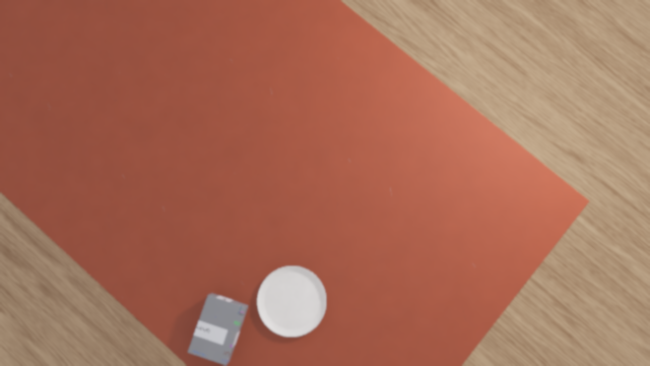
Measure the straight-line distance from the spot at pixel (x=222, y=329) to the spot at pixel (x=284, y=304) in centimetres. 14.2 cm
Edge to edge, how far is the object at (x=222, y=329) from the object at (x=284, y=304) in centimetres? 2.2 cm
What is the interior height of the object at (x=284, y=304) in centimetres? 0.9 cm
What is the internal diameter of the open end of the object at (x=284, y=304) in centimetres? 15.0 cm
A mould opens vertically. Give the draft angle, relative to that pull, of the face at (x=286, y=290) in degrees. 90 degrees
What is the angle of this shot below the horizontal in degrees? 82 degrees
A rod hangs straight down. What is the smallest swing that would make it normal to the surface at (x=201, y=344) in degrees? 0 degrees
